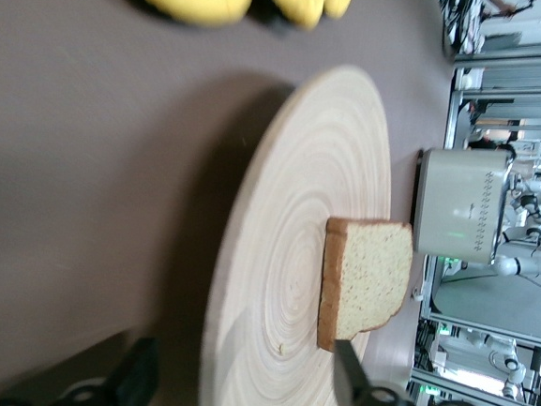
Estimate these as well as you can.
[request] I want to know how far the spot at pixel (258,296) is from the camera.
[reply] Roughly 0.216 metres
[request] I want to know how far the spot at pixel (64,79) is from the camera.
[reply] Roughly 0.120 metres
[request] I want to know how far the spot at pixel (379,389) is from the camera.
[reply] Roughly 0.111 metres
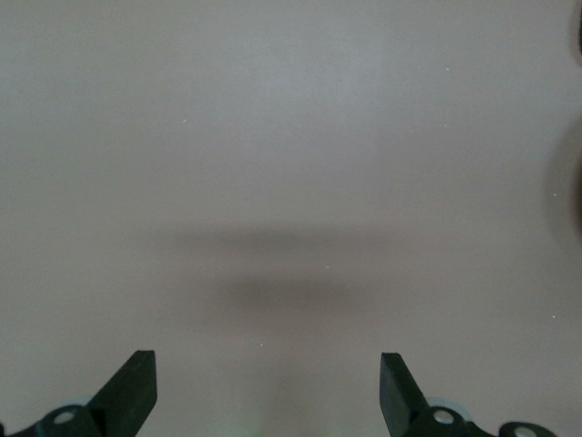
[request] I want to know how far the spot at pixel (348,194) is from the camera.
[reply] Roughly 0.549 metres
[request] I want to know how far the spot at pixel (146,335) is from the camera.
[reply] Roughly 0.602 metres
[request] I want to know how far the spot at pixel (0,243) is from the camera.
[reply] Roughly 0.577 metres
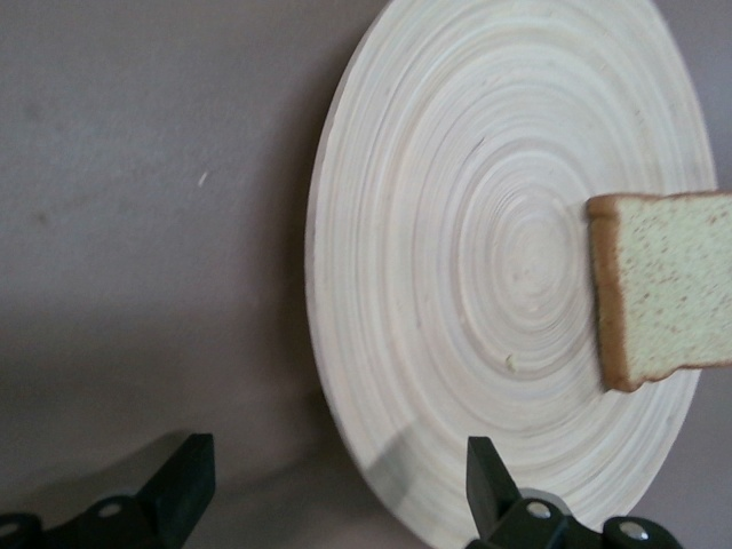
[request] I want to know how far the spot at pixel (628,340) is from the camera.
[reply] Roughly 0.257 metres
[request] I want to know how far the spot at pixel (286,281) is from the camera.
[reply] Roughly 0.178 metres
[request] I want to know how far the spot at pixel (660,82) is from the camera.
[reply] Roughly 0.268 metres
